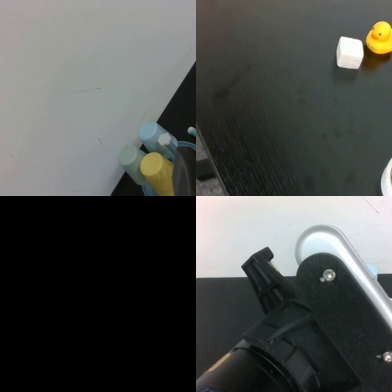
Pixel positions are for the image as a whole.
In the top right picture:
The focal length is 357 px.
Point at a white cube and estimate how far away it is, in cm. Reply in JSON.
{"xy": [350, 51], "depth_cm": 47.4}
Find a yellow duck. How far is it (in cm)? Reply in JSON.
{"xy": [381, 37], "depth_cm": 50.1}
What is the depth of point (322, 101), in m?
0.45
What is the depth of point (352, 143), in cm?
42.0
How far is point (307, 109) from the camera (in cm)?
43.4
